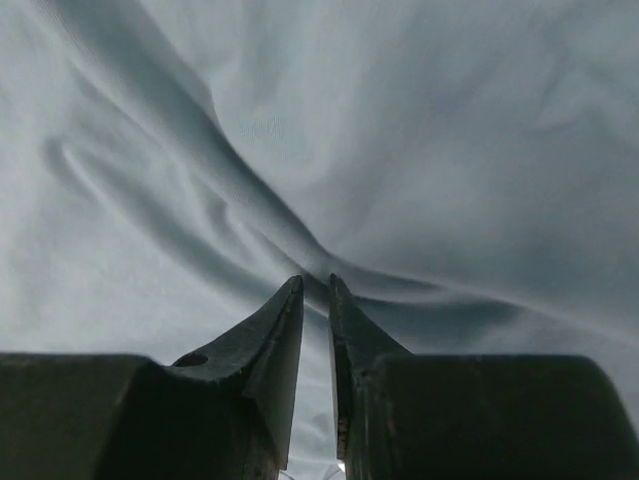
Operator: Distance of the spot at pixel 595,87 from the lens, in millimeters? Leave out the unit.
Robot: 100
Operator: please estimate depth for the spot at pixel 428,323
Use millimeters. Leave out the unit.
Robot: 166
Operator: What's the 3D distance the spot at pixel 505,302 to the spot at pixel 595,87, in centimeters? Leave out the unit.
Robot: 7.8
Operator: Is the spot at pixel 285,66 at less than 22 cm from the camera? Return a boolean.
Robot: true
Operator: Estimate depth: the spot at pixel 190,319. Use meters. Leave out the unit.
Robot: 0.202
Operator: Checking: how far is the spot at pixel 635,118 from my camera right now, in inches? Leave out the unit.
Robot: 4.0
